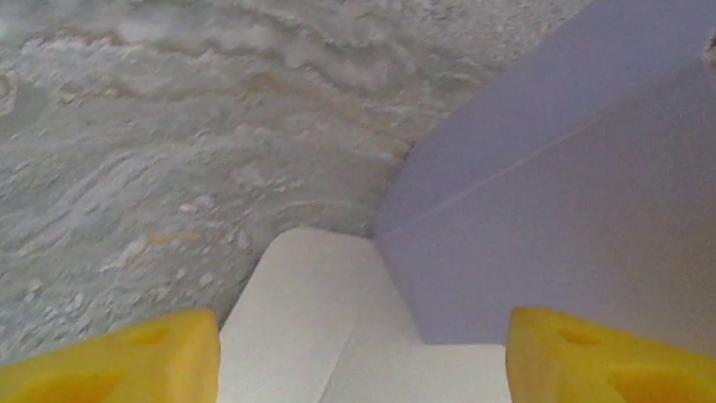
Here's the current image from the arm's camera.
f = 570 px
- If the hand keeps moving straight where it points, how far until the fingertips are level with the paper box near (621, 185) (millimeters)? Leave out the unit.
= 11
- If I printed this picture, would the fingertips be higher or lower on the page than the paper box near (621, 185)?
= lower
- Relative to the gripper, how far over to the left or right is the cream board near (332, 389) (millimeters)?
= 8 to the left
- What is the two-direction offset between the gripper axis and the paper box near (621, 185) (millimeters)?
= 42 to the right, 24 up
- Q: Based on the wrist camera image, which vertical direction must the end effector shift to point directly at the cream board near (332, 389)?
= down
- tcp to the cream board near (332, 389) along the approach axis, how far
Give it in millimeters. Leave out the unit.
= 51
